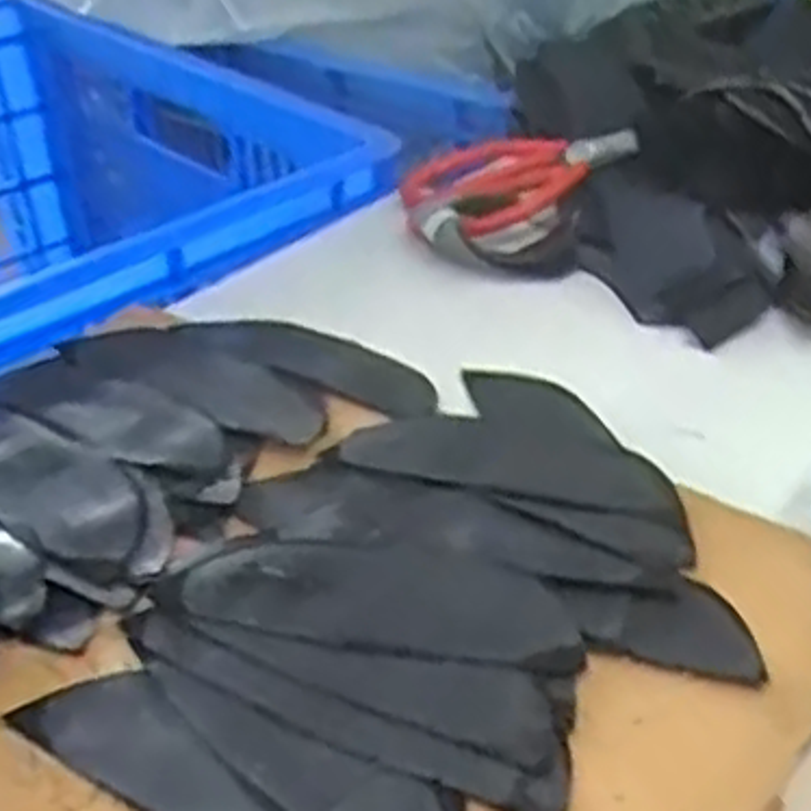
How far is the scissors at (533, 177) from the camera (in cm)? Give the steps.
Edges: (407, 214), (636, 137)
Real size across the line of sight ≈ 14.1 cm
Size in the image = √((636 - 407)² + (214 - 137)²) = 242 px
Focal length ≈ 1230 px
Distance = focal length · real size / size in the image = 1230 · 14.1 / 242 = 71.7 cm
